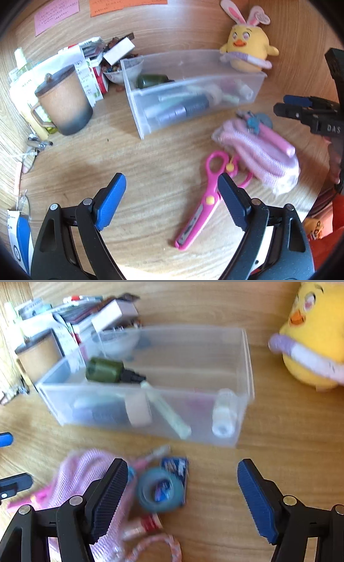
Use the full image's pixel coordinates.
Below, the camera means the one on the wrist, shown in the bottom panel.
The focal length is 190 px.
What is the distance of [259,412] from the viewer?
0.742ft

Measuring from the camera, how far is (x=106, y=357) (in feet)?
1.124

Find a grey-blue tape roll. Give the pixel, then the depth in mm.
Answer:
(159,491), 165 mm

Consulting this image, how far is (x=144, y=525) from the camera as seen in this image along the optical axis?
5.58 inches

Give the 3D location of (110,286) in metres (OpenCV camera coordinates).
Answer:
(-0.141, -0.298, 0.330)

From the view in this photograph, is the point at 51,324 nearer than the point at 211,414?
No

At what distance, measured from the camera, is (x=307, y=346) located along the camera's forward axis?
182 millimetres

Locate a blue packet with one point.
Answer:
(173, 467)

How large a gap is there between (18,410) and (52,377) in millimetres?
195

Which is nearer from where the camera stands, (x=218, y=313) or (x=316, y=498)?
(x=316, y=498)

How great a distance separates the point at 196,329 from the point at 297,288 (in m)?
0.221

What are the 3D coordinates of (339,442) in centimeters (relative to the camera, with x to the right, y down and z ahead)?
(20.7, 2.8, 17.0)

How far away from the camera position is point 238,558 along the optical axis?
121 mm

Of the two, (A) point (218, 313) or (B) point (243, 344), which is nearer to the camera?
(B) point (243, 344)

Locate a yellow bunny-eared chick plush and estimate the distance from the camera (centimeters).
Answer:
(324, 335), 16.1 centimeters

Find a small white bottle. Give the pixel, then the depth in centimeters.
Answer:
(223, 413), 16.3 centimeters

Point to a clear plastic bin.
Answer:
(242, 357)

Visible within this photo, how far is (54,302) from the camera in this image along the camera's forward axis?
37.8 cm

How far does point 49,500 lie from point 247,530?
0.173m

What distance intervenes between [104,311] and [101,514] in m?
0.361

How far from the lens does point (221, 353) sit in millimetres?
276

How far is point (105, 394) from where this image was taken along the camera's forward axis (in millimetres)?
183

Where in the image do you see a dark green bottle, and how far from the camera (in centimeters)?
(106, 370), 26.7 centimeters
